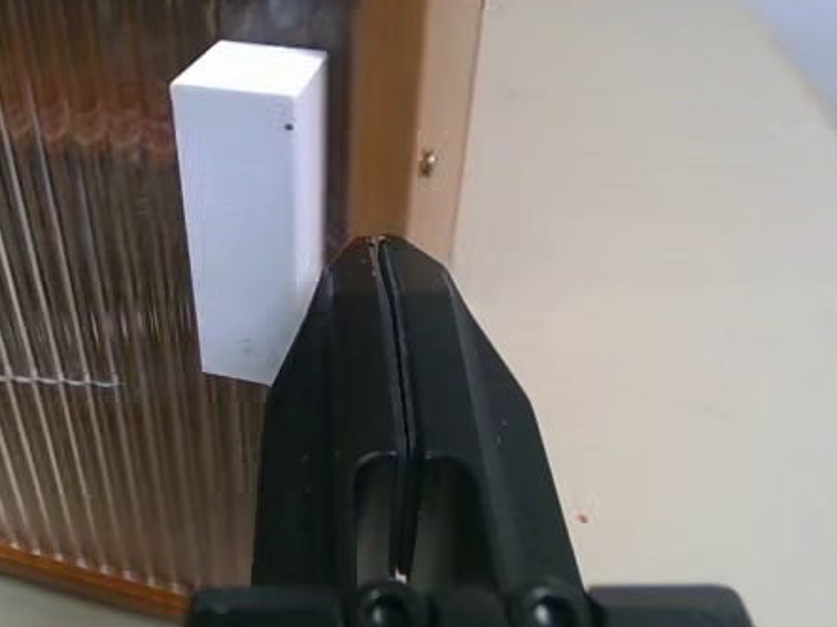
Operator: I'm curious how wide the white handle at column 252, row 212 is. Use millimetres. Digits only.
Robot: 19
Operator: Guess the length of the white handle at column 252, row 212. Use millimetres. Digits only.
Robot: 51
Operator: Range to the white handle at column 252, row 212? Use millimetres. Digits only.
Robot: 99
